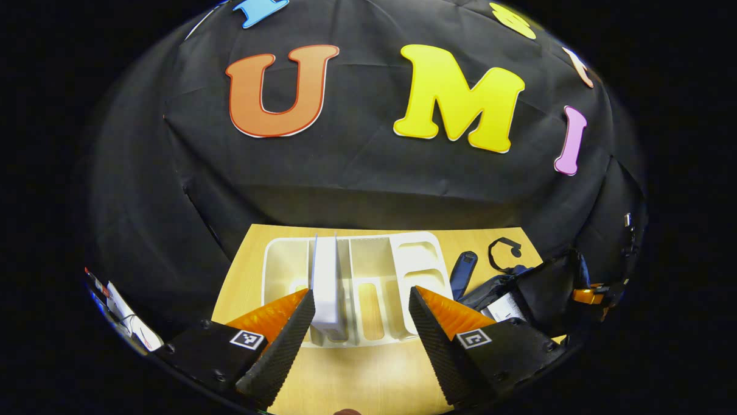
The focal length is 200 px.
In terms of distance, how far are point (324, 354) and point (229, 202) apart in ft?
1.845

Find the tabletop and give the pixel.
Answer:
(355, 379)

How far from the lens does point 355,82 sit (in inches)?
13.42

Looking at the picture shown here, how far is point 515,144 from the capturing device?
0.410m

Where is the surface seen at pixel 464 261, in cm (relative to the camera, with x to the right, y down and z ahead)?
(29.9, 18.8, 52.9)

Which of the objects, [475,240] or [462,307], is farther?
[475,240]

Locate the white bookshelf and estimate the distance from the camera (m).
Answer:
(422, 251), 0.337 m

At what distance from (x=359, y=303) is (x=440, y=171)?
1.424ft

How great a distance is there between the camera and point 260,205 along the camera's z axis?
0.542 m

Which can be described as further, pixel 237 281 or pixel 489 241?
pixel 489 241

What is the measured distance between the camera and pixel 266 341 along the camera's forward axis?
0.197 ft

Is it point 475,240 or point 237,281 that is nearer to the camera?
point 237,281

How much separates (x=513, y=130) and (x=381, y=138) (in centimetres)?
38.5

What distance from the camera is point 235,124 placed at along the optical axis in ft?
1.178

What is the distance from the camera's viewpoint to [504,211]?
22.59 inches

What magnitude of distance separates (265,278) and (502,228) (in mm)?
835

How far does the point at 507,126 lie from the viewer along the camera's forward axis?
14.99 inches

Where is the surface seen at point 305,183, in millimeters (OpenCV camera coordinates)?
(-170, -74, 502)

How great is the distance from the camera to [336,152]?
0.449 metres
